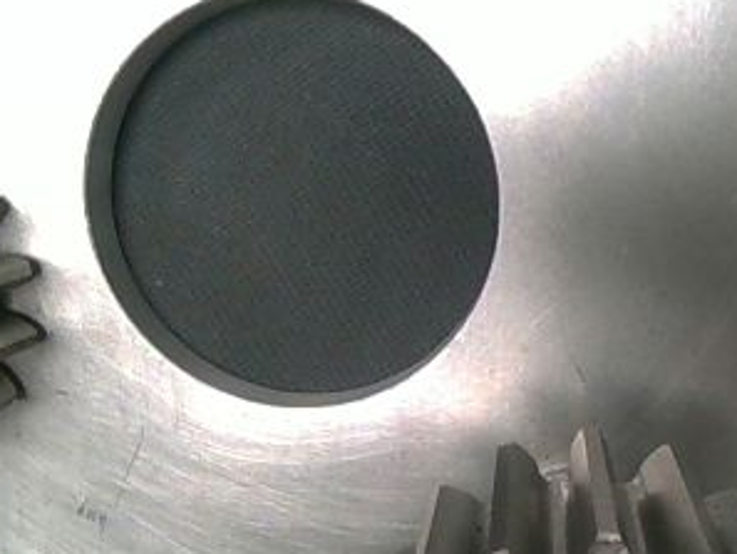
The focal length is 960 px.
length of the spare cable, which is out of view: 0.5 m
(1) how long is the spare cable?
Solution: 0.5 m
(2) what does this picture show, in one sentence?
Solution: a dark round shape with a grey rim on a brushed-looking metal surface, with toothed metal pieces at the left and bottom right edges.
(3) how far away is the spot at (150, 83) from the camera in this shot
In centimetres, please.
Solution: Depth: 12.5 centimeters.
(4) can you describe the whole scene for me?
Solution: a dark grey round shape with a lighter grey rim sits against a shiny, scratched metal surface. toothed or ridged metal pieces poke in at the left edge and the bottom right, probably parts of the gripper. the light is very bright at the upper left and the right side is in greyish shadow.
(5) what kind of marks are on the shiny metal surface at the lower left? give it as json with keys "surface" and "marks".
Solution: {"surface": "shiny silver metal", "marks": "fine curved scratches and a small dark scribble-like mark"}
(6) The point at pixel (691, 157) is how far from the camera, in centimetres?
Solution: Around 11.1 centimeters.
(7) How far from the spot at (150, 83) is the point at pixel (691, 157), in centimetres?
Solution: Close to 6.7 centimeters.
